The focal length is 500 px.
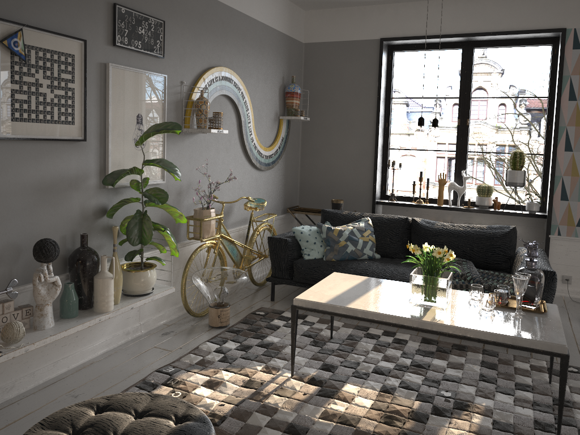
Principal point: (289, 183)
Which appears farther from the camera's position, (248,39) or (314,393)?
(248,39)

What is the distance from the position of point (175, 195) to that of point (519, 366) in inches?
107

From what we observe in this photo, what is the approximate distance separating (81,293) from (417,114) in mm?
34862

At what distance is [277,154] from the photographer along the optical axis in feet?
18.0

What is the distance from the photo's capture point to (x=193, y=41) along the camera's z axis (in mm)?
4028

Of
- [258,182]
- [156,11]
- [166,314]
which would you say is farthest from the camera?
[258,182]

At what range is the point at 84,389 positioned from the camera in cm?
283

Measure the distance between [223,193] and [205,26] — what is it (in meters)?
1.46

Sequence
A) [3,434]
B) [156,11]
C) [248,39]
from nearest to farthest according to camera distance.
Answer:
[3,434]
[156,11]
[248,39]

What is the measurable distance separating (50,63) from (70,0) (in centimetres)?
42

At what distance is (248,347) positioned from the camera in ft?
11.3

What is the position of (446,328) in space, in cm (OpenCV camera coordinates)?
(82, 76, 262)

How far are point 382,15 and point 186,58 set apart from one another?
104 inches

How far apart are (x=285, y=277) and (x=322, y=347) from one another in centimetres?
103

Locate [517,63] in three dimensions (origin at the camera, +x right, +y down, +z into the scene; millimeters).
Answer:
(14973, -7850, 32912)

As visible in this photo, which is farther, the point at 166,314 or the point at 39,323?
the point at 166,314

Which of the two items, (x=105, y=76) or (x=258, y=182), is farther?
(x=258, y=182)

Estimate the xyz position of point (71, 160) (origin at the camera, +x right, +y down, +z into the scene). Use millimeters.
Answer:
(-1309, -139, 3003)

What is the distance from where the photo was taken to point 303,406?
2.68 metres

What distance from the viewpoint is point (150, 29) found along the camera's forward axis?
3.52 m

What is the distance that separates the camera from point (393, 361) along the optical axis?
3.30 m

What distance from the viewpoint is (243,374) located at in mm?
3033

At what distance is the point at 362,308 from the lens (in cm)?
283
